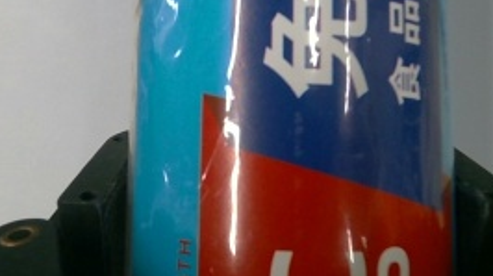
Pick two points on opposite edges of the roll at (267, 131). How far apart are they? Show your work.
Physical span ≈ 5.7 cm
Endpoints: (136, 131), (449, 131)
Span in the image = 449 − 136 = 313 px
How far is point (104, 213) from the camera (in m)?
0.072
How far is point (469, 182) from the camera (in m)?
0.077
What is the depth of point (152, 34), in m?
0.071
